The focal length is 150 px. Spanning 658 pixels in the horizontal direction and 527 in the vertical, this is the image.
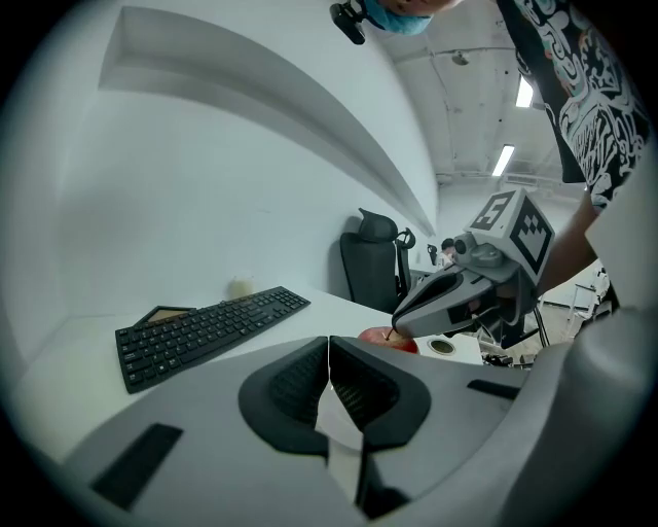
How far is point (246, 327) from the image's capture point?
0.28m

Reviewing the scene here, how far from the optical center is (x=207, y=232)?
35.6cm

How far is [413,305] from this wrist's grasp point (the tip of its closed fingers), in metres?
0.10

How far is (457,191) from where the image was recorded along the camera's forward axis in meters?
3.19

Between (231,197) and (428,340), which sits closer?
(428,340)

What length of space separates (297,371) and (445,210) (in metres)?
4.64

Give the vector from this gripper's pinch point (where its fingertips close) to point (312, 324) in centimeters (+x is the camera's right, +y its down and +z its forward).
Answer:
(-5.3, 10.5, 26.3)

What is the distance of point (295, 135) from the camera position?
1.645ft

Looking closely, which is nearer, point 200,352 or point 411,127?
point 200,352

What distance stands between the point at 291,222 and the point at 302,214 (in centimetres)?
6.5

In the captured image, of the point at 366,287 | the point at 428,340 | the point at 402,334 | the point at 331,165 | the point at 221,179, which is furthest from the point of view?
the point at 366,287

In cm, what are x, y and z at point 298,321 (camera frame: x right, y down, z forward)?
(-8.0, 15.2, 37.5)

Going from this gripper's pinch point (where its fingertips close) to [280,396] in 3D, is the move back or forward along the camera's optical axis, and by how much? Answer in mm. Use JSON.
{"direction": "back", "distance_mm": 57}

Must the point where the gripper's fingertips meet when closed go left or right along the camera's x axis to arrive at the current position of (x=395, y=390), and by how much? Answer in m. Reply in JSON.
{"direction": "right", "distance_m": 0.016}

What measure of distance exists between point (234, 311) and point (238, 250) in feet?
0.66

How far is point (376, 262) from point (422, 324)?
0.79 m

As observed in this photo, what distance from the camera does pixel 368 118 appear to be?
0.58 m

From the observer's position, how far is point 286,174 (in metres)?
0.51

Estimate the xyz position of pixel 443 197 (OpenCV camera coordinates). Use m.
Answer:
(2.992, -1.706, 3.398)

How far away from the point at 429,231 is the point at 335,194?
3.31 m

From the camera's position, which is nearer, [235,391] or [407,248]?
[235,391]

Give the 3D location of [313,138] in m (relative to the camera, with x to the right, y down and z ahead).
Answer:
(-0.074, -0.532, 0.566)

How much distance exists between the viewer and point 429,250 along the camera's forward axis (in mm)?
2458

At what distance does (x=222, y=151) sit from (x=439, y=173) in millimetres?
4685

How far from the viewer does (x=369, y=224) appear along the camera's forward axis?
2.655 feet

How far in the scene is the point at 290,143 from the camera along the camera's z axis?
1.622ft

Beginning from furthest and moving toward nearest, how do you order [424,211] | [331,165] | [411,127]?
1. [424,211]
2. [411,127]
3. [331,165]
